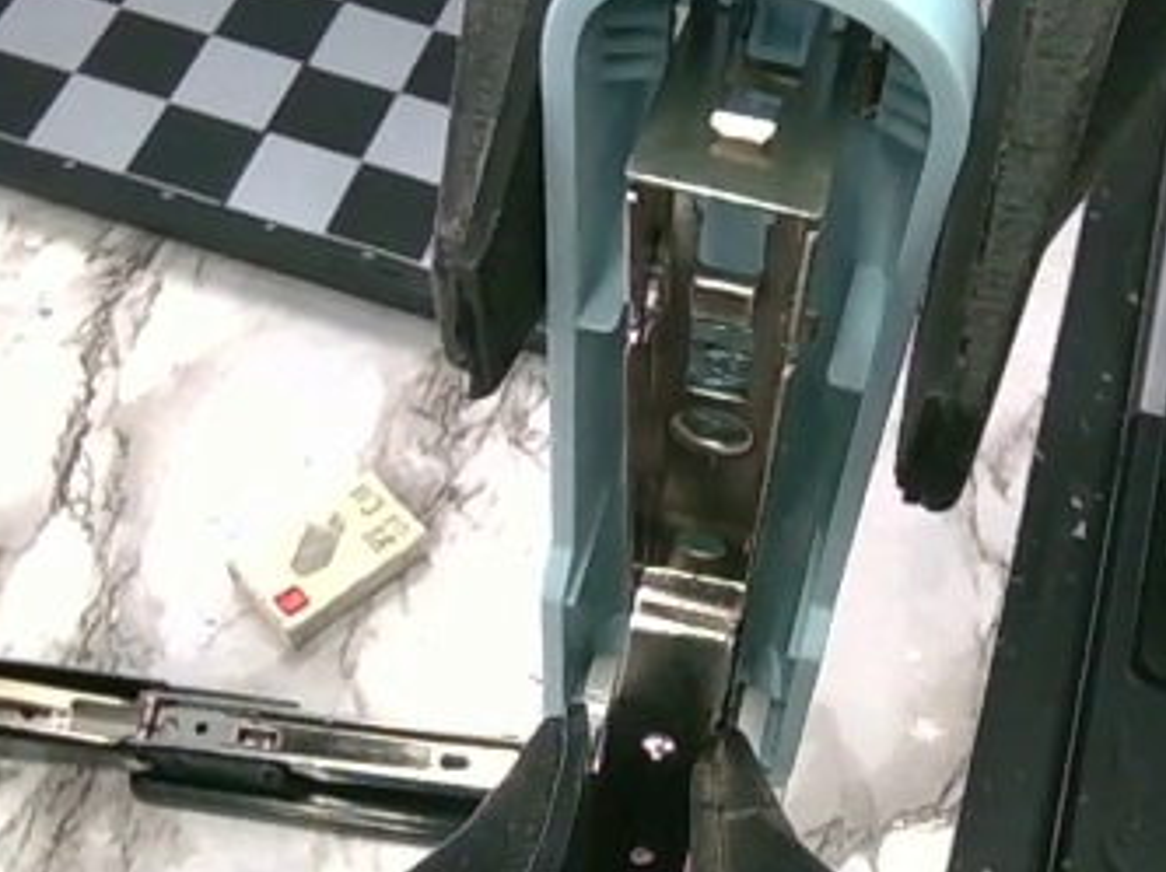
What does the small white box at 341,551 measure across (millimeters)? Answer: About 32 mm.
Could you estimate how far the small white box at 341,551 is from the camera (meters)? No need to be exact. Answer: Its depth is about 0.42 m.
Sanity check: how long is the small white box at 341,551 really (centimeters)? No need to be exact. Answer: Roughly 6 cm.
